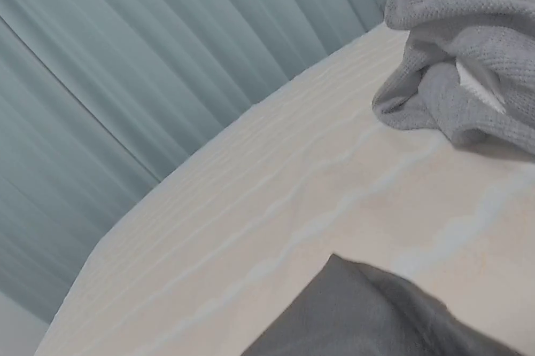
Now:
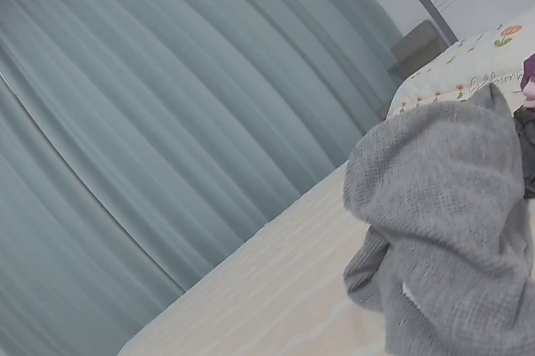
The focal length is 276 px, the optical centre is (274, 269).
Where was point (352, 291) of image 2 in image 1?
[384, 113]
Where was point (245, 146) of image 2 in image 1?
[234, 27]
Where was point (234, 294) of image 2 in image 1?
[227, 159]
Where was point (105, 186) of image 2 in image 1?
[74, 72]
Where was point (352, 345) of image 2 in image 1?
[394, 153]
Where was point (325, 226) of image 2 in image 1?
[332, 87]
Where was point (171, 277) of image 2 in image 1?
[147, 169]
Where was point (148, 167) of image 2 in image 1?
[123, 48]
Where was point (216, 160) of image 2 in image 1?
[200, 41]
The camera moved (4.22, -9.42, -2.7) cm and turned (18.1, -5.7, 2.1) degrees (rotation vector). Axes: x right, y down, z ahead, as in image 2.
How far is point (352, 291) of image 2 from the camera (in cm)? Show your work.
Same point in image 1: (384, 113)
Lens distortion: too large to triangulate
Estimated depth ≈ 27.1 cm
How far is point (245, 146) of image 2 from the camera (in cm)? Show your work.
Same point in image 1: (234, 27)
Lens distortion: too large to triangulate
Estimated depth ≈ 121.5 cm
